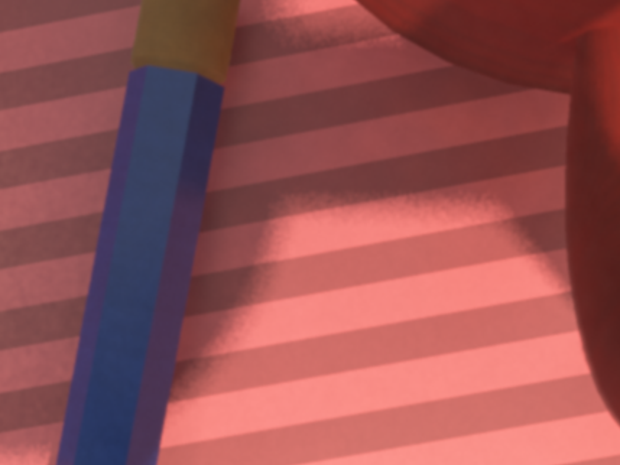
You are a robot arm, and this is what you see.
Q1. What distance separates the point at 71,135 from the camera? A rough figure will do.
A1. 12 cm

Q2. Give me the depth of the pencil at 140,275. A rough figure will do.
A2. 11 cm

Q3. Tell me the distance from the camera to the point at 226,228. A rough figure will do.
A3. 12 cm

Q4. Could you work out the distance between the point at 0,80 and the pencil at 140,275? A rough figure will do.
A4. 3 cm

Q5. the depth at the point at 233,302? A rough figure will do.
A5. 12 cm

